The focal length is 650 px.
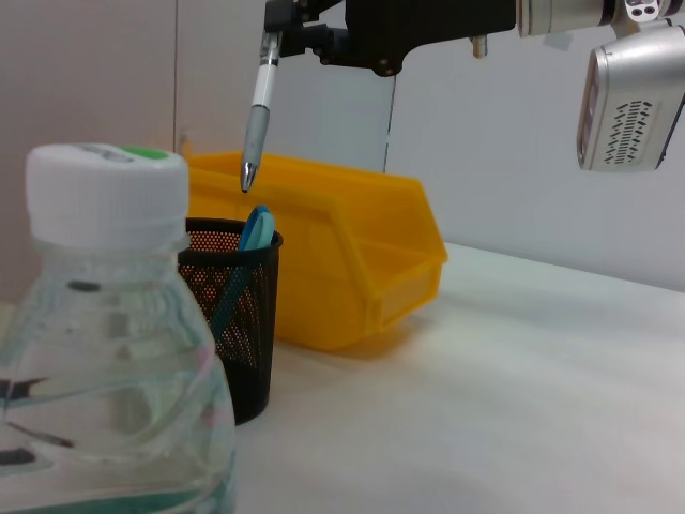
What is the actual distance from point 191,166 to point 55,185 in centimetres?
44.6

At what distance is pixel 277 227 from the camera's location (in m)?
0.47

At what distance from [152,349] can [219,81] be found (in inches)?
18.98

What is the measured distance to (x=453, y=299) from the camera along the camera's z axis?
0.64 m

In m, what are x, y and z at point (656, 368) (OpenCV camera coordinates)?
(0.252, 0.086, 0.518)

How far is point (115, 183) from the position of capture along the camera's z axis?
4.84 inches

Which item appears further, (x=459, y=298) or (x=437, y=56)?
(x=437, y=56)

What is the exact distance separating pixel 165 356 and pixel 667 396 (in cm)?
43.5

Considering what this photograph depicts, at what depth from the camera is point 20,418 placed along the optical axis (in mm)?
129

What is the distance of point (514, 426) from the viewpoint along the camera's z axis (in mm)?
406

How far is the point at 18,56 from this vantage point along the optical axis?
16.19 inches

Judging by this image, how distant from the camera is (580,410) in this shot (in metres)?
0.44

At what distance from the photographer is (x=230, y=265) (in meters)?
0.34

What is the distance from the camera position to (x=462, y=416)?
41.2 cm

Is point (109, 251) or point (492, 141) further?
point (492, 141)

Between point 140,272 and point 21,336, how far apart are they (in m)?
0.03

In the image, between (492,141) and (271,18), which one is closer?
(271,18)

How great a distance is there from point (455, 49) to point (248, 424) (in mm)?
599

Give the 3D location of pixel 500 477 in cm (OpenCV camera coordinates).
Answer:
(8.8, 11.7, 35.3)

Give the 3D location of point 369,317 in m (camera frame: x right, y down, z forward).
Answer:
(0.024, 0.040, 0.448)

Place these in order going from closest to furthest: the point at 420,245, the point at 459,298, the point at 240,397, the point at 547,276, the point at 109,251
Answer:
the point at 109,251, the point at 240,397, the point at 420,245, the point at 459,298, the point at 547,276

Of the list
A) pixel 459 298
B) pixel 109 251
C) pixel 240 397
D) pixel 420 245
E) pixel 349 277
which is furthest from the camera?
pixel 459 298

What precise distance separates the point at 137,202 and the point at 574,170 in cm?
74.7
